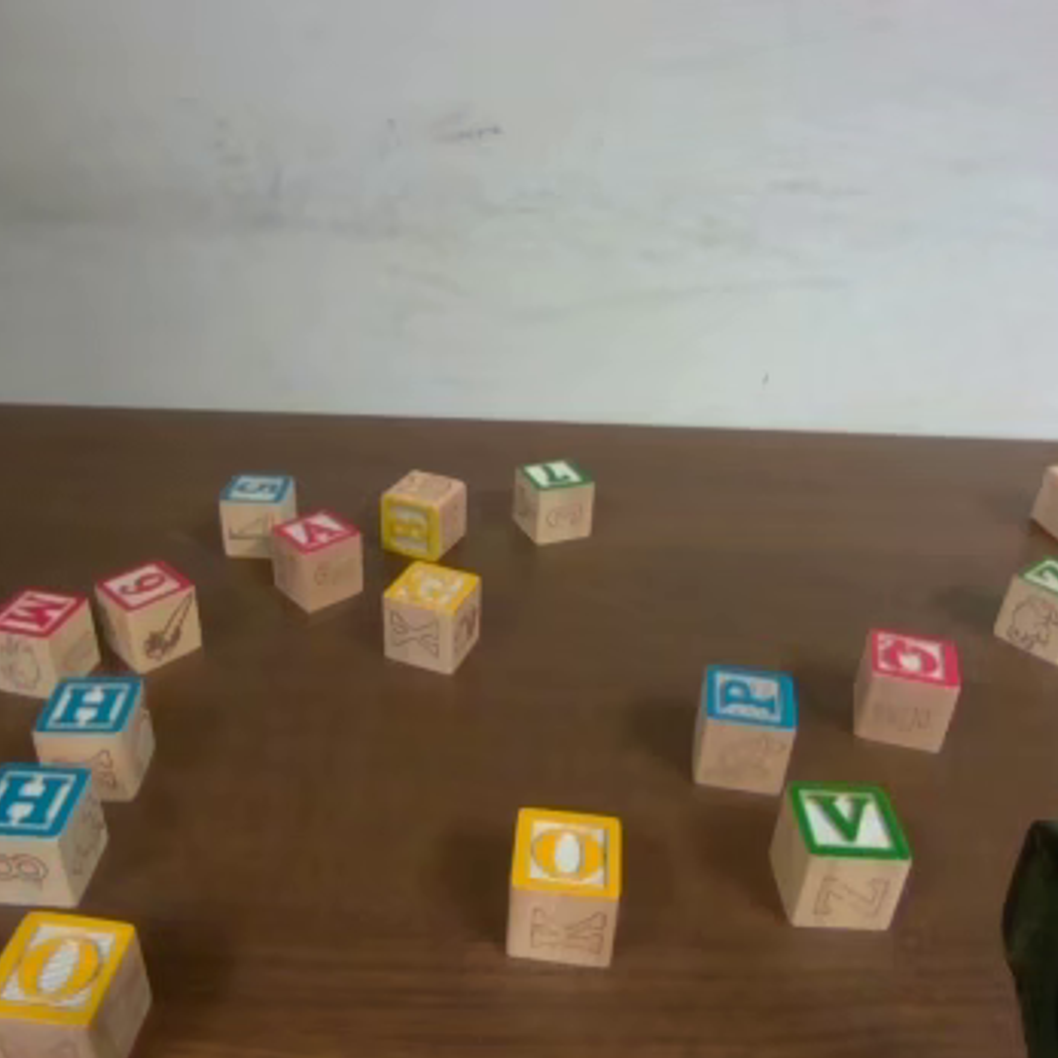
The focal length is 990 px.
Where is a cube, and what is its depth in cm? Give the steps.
Pixel: (562, 925)
Opposite edges: (555, 963), (574, 814)
Size in pixels = √((574 − 555)² + (963 − 814)²) = 150 px
True size ≈ 4.3 cm
Depth = focal length × true size ÷ size in pixels = 990 × 4.3 ÷ 150 = 28.4 cm
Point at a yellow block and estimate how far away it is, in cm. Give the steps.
Pixel: (68, 949)
Opposite edges: (48, 1024), (64, 915)
Size in pixels = √((64 − 48)² + (1024 − 915)²) = 110 px
True size ≈ 2.9 cm
Depth = focal length × true size ÷ size in pixels = 990 × 2.9 ÷ 110 = 26.1 cm
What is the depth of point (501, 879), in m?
0.317
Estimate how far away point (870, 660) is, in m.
0.371
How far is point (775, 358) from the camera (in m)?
0.611
